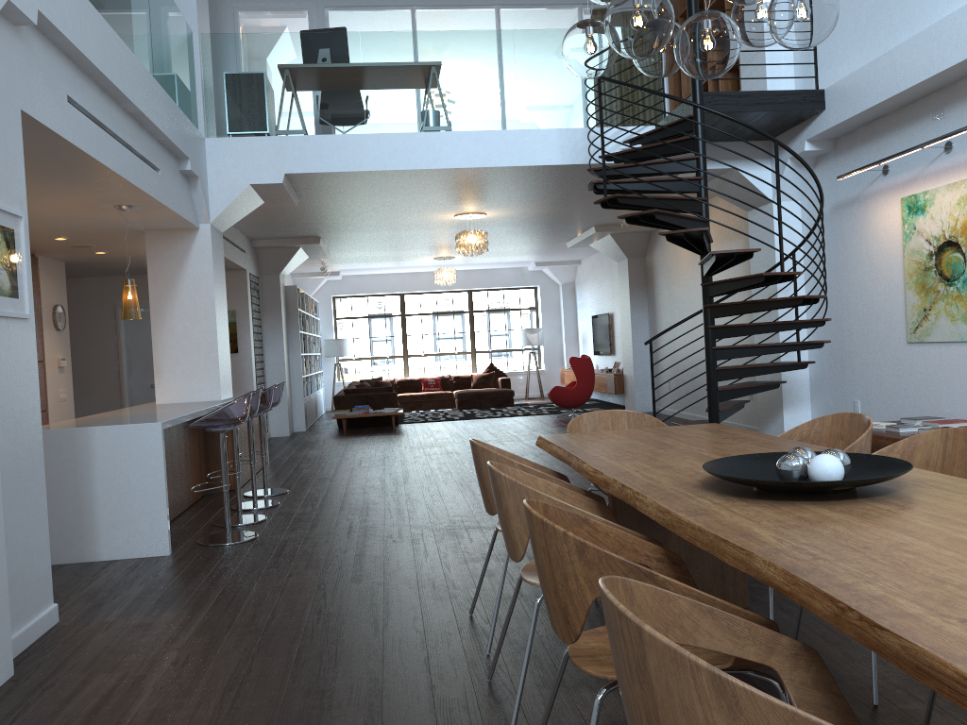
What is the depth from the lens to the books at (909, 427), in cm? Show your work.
Opposite edges: (885, 429), (933, 426)
Actual size parallel to the image plane ≈ 34.6 cm
Apparent size = √((933 - 885)² + (429 - 426)²) = 48 px
Focal length ≈ 840 px
Distance from the camera = focal length × actual size / apparent size = 840 × 34.6 / 48 = 605.5 cm
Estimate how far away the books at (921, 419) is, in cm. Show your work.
Opposite edges: (899, 420), (944, 418)
Actual size parallel to the image plane ≈ 34.9 cm
Apparent size = √((944 - 899)² + (420 - 418)²) = 45 px
Distance from the camera = focal length × actual size / apparent size = 840 × 34.9 / 45 = 651.5 cm
